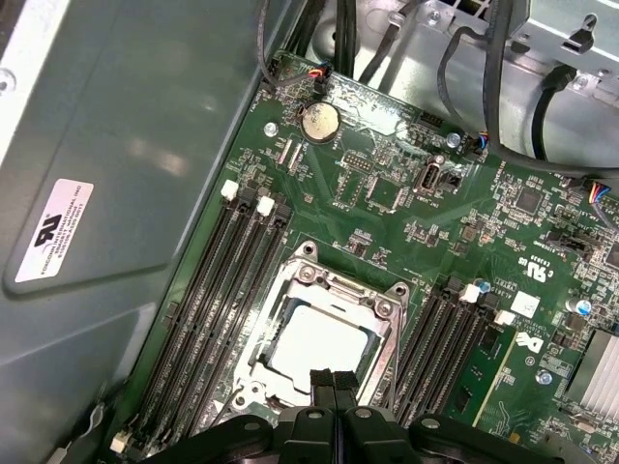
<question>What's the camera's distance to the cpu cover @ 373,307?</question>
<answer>Roughly 8.2 inches.</answer>
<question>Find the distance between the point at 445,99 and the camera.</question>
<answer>Roughly 8.4 inches.</answer>
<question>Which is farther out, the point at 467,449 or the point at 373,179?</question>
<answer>The point at 373,179.</answer>
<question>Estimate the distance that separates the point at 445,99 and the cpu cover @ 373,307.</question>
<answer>Roughly 4.9 inches.</answer>
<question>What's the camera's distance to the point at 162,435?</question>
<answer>Roughly 8.2 inches.</answer>
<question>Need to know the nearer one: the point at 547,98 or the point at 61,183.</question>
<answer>The point at 61,183.</answer>
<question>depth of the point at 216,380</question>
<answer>Roughly 8.4 inches.</answer>
